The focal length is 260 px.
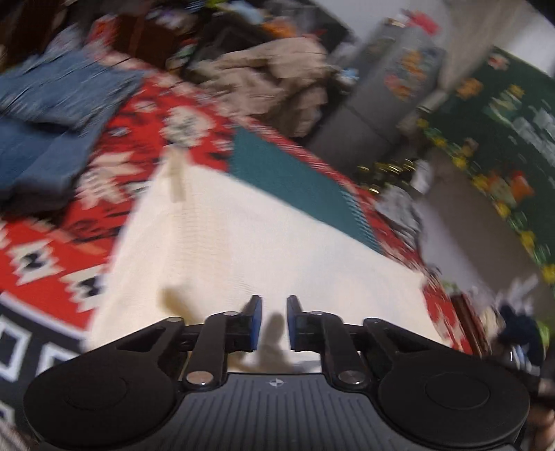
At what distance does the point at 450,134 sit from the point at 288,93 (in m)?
0.93

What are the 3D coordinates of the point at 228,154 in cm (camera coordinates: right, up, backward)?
(-6.5, 11.6, -32.5)

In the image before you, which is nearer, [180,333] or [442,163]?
[180,333]

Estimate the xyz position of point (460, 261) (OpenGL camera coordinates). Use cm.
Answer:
(91.5, -9.5, -104.7)

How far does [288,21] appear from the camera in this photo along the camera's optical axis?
45.19 inches

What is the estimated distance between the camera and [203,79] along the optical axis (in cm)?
86.3

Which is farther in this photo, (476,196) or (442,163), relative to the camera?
(442,163)

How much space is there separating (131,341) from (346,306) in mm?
209

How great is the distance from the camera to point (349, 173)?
1788 mm

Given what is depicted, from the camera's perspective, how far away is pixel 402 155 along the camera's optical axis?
1.54 m

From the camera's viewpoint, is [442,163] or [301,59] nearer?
[301,59]

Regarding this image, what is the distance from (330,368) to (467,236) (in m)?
1.37

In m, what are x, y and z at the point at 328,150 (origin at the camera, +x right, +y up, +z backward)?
(0.350, 0.623, -1.658)

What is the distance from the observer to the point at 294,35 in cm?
121.1

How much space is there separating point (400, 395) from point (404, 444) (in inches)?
0.58

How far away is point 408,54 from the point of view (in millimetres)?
1148

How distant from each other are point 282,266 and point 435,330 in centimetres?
30.9

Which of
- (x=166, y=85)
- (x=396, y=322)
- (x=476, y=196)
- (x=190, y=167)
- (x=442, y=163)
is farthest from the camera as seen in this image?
(x=442, y=163)

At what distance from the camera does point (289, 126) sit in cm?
117.4

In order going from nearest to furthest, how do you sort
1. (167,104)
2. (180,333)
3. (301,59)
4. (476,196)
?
(180,333)
(167,104)
(301,59)
(476,196)

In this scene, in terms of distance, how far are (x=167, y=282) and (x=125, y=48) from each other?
71.64 inches

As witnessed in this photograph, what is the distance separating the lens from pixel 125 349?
6.9 centimetres

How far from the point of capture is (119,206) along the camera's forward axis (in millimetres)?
169
